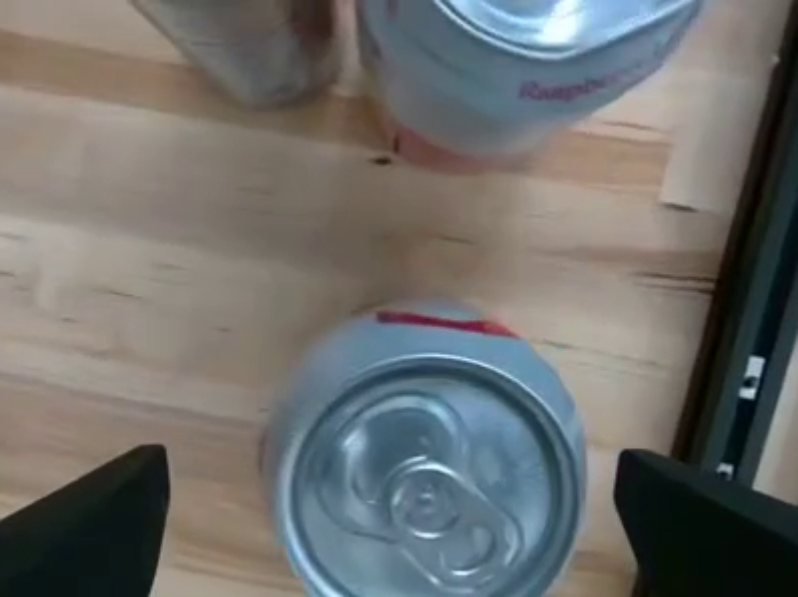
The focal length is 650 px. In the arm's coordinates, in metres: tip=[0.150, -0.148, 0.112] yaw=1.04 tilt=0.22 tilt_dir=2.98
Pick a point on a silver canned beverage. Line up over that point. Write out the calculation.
Silver canned beverage: pixel (426, 437)
Going straight down, the gripper lands at: (409, 466)
Gap right in the picture ≈ 0.003 m
Gap up in the picture ≈ 0.005 m
Picture right, in the arm's axes = (cos(yaw), sin(yaw)) = (cos(1.04), sin(1.04)) = (0.506, 0.862)
Picture up, in the arm's axes = (-sin(yaw), cos(yaw)) = (-0.862, 0.506)
Move = gap right × picture right + gap up × picture up = 0.003 × (0.506, 0.862) + 0.005 × (-0.862, 0.506) = (-0.003, 0.005) m
New position = tip + move = (0.150, -0.148) + (-0.003, 0.005) = (0.147, -0.143) m
Length of the move = √((-0.003)² + 0.005²) = 0.006 m
Lined up before moving (within 0.02 m)? 0.006 < 0.02, so yes
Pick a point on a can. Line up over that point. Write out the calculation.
Can: pixel (261, 43)
Going straight down, the gripper lands at: (409, 466)
Gap right in the picture ≈ -0.036 m
Gap up in the picture ≈ 0.088 m
Picture right, in the arm's axes = (cos(yaw), sin(yaw)) = (cos(1.04), sin(1.04)) = (0.506, 0.862)
Picture up, in the arm's axes = (-sin(yaw), cos(yaw)) = (-0.862, 0.506)
Move = gap right × picture right + gap up × picture up = -0.036 × (0.506, 0.862) + 0.088 × (-0.862, 0.506) = (-0.094, 0.013) m
New position = tip + move = (0.150, -0.148) + (-0.094, 0.013) = (0.056, -0.135) m
Length of the move = √((-0.094)² + 0.013²) = 0.095 m
Lined up before moving (within 0.02 m)? 0.095 ≥ 0.02, so no
